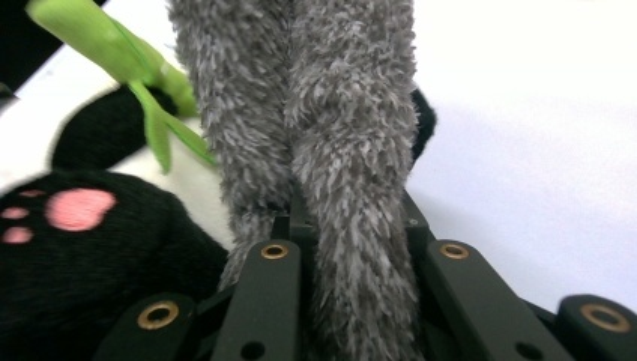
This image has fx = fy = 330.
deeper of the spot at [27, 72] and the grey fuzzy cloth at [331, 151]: spot at [27, 72]
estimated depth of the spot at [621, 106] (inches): 7.3
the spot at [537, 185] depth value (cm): 18.0
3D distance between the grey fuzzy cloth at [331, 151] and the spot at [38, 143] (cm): 40.6
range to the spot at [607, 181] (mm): 170
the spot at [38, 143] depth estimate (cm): 34.7
